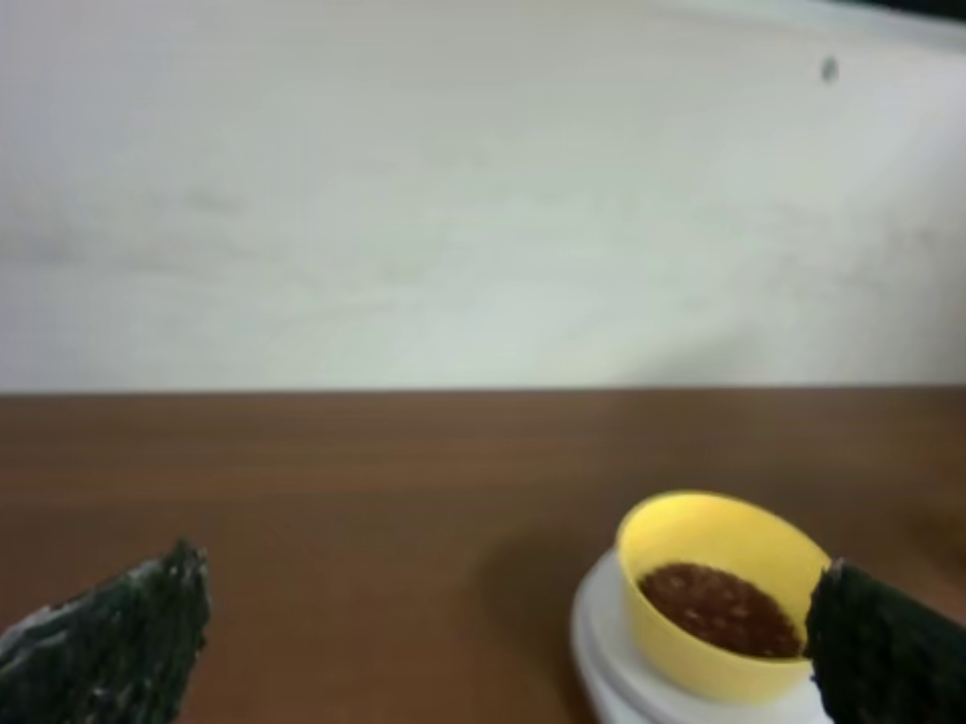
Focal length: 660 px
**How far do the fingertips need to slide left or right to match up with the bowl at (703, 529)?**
11.3 centimetres right

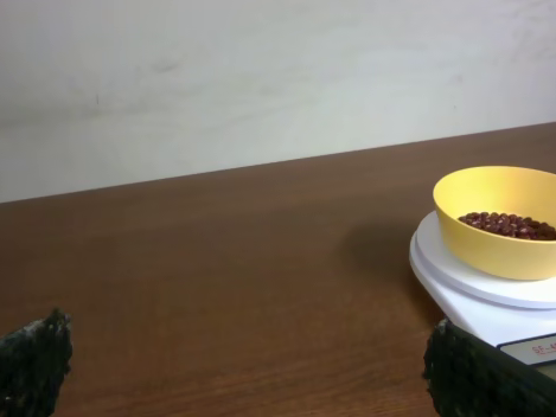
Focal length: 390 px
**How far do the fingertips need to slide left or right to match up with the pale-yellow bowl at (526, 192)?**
24.7 centimetres right

